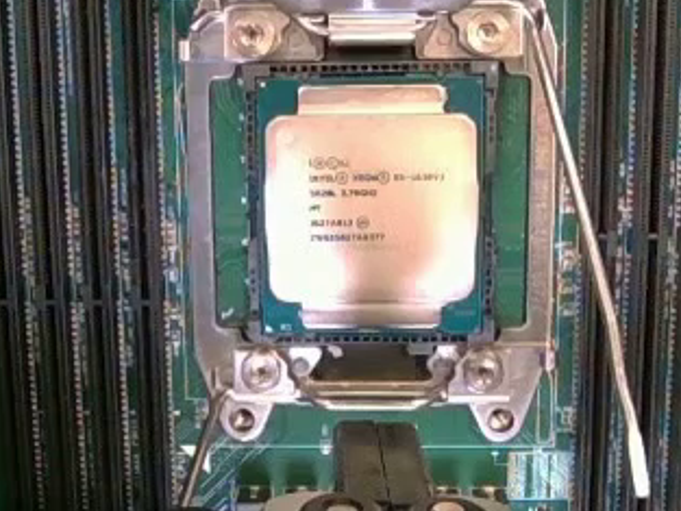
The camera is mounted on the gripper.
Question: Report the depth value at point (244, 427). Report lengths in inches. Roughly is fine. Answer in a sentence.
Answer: From the lens, point (244, 427) is about 8 inches away.

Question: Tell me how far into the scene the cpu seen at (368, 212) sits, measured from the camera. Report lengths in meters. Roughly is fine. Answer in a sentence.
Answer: From the viewpoint of this photo, the cpu seen at (368, 212) is 0.17 meters away.

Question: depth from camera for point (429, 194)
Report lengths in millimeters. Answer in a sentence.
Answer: From the viewpoint of this photo, point (429, 194) is 173 millimeters away.

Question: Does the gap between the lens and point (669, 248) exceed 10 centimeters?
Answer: yes

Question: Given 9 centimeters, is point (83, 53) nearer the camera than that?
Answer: no

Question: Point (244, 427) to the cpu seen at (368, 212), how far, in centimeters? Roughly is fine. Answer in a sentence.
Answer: Measured in 3D, the distance from point (244, 427) to the cpu seen at (368, 212) is 6 centimeters.

